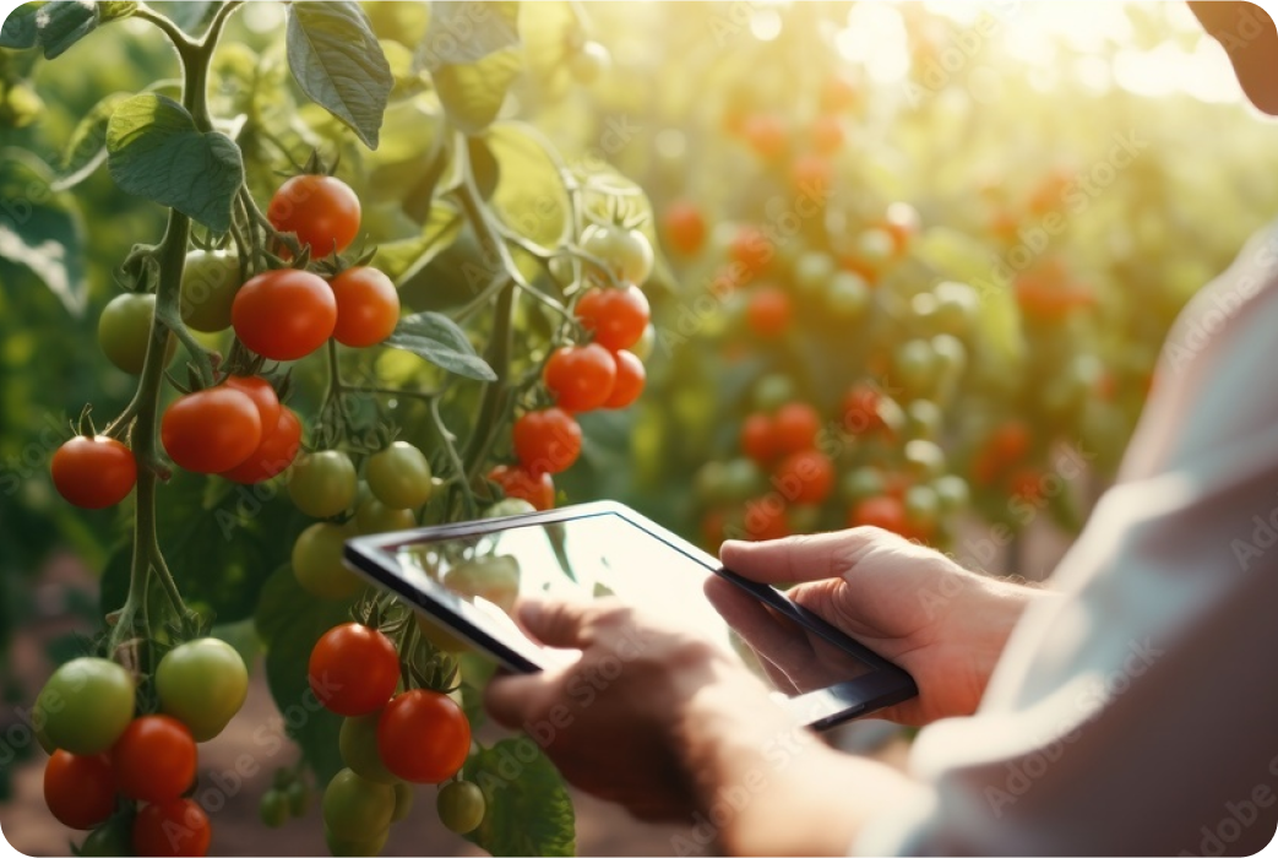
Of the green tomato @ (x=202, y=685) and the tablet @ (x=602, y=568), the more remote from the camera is the tablet.
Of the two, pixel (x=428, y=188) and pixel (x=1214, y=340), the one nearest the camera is pixel (x=1214, y=340).
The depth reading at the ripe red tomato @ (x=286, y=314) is 77.2cm.
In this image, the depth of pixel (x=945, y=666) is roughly 98.8cm.
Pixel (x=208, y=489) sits 90.7cm from the camera.
